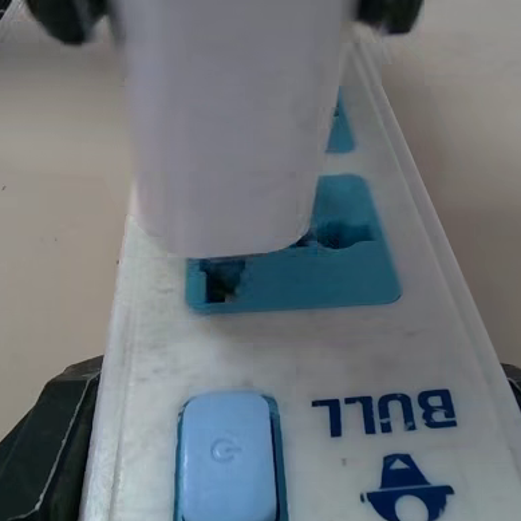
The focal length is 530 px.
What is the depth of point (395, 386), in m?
0.072
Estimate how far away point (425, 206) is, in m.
0.094
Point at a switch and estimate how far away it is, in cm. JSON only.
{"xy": [224, 466], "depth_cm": 6.5}
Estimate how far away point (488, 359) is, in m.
0.074
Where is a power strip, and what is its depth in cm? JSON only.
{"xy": [387, 389], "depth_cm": 7.2}
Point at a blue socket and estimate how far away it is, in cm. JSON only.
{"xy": [340, 261], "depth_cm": 8.5}
